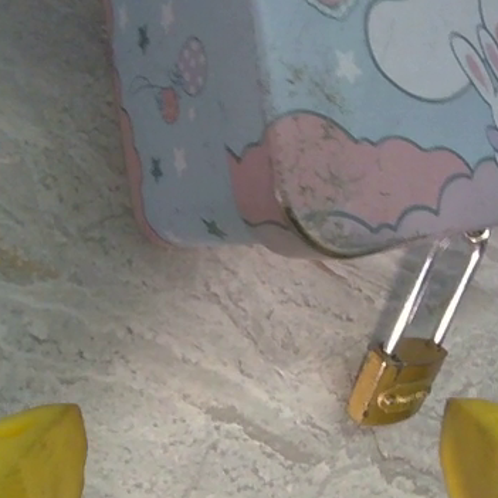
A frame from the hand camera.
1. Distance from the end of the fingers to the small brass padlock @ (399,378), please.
3.7 inches
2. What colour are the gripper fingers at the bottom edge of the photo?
Bright yellow
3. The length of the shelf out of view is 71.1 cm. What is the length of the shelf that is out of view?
The shelf that is out of view is 71.1 cm long.
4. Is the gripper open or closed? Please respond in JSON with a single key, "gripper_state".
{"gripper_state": "open"}
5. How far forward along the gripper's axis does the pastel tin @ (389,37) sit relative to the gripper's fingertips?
1.6 inches
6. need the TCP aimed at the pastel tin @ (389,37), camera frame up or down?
up
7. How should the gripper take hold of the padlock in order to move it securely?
It should grasp the padlock firmly by the opposite sides of its solid body and move slowly, as the shackle appears to be attached to the container.
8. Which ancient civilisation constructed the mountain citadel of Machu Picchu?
Machu Picchu was constructed by the Inca civilisation.
